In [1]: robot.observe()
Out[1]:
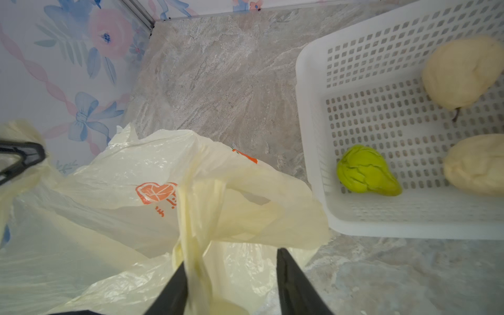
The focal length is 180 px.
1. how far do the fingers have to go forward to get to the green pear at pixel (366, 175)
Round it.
15 cm
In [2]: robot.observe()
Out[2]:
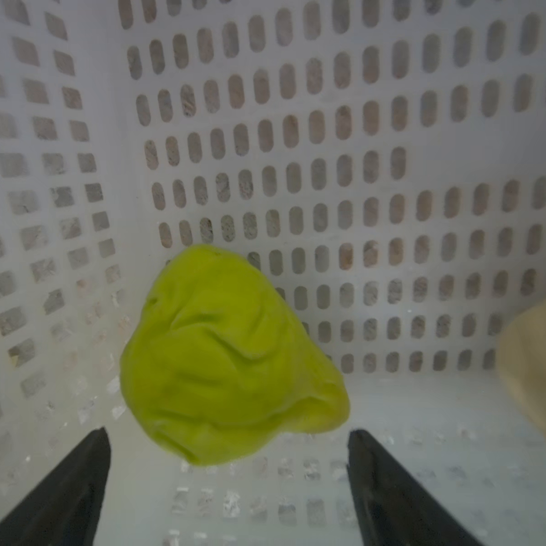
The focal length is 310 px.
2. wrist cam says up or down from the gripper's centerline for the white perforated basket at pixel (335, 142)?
up
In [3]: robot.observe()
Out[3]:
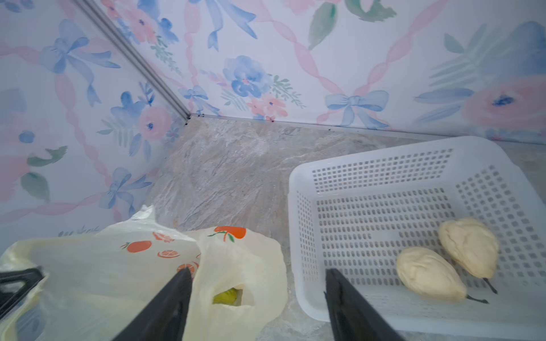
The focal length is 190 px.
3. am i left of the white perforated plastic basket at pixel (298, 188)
yes
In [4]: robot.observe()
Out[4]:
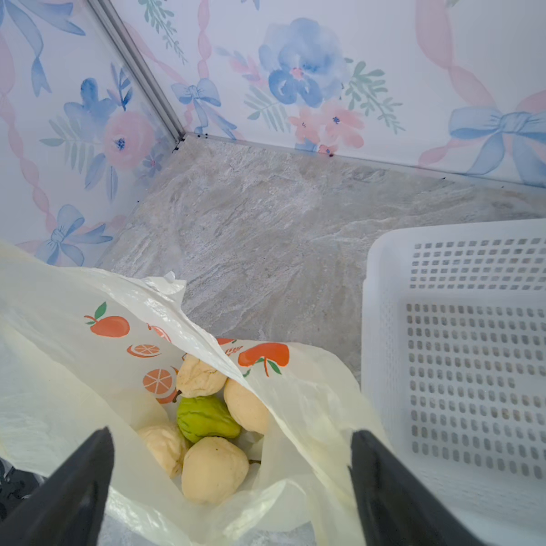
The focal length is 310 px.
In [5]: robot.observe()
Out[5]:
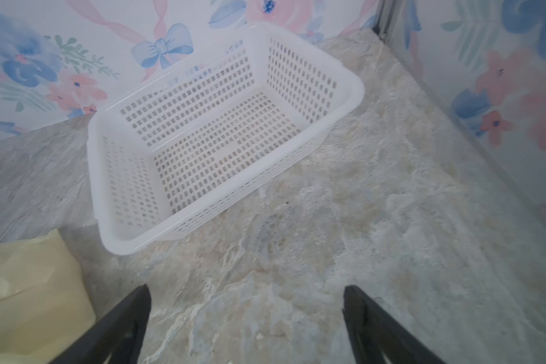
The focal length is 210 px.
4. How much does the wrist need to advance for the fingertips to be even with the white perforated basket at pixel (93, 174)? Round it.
19 cm
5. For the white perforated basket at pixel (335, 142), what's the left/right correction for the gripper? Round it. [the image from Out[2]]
right by 4 cm
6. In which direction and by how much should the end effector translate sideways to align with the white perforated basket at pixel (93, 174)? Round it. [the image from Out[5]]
left by 21 cm
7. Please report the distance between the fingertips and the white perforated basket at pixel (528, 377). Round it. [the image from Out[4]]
41 cm
